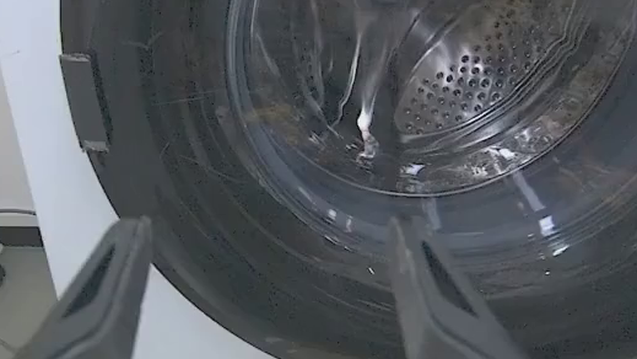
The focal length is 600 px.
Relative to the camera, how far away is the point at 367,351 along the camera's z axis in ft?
1.46

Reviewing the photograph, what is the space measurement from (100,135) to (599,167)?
346 mm

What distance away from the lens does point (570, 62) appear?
1.393 feet

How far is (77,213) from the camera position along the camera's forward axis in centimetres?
43.3

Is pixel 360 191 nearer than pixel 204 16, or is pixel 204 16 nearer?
pixel 204 16

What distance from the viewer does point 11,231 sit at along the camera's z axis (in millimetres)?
1049

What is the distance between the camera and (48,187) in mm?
424

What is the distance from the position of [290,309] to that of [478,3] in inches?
9.78

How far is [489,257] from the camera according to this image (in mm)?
451

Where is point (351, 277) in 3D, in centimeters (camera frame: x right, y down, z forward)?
(2.3, 7.1, 43.4)

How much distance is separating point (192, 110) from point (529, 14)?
9.21 inches

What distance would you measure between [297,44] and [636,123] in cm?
24.2

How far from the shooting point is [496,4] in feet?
1.34

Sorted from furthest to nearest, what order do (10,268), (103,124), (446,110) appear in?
(10,268) > (446,110) > (103,124)

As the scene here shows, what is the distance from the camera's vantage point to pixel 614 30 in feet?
1.33

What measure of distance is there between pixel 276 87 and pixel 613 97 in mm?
235

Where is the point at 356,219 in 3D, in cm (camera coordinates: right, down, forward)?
(2.8, 3.1, 46.2)

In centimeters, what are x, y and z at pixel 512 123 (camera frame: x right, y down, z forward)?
(14.0, -4.0, 44.8)

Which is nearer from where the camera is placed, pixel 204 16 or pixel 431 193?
pixel 204 16

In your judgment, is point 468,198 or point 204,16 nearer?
point 204,16

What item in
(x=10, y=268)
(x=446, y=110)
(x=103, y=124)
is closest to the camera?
(x=103, y=124)

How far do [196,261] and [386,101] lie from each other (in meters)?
0.18

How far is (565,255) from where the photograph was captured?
1.396 ft
